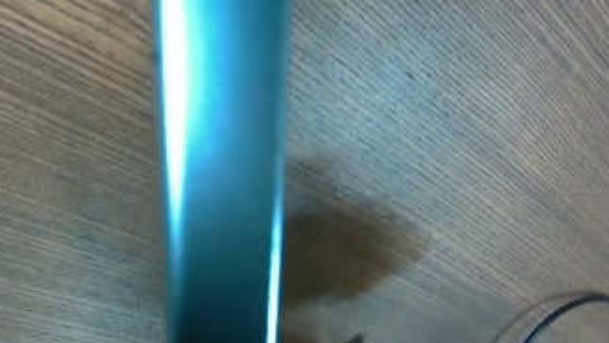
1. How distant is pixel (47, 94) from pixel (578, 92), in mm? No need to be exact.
Close to 221 mm.
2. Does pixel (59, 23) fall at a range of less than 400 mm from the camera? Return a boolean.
true
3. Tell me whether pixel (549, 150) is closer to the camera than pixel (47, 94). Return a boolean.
false
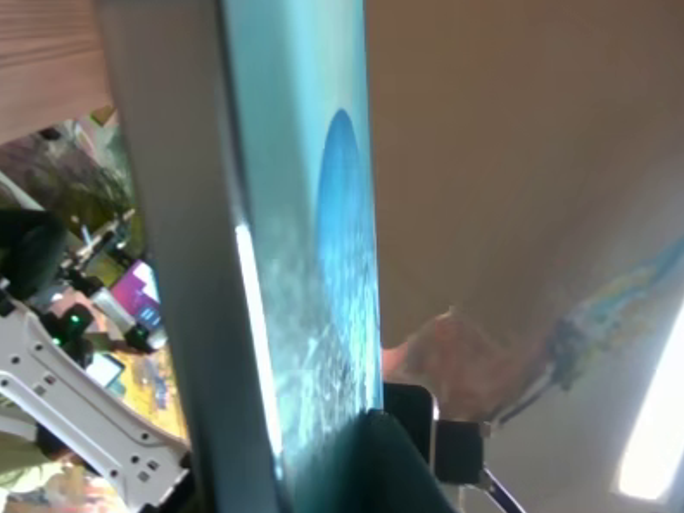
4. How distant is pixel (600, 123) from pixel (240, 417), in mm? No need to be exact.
Close to 892 mm.
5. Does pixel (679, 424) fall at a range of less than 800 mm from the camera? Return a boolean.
false
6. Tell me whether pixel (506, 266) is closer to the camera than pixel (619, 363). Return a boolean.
true
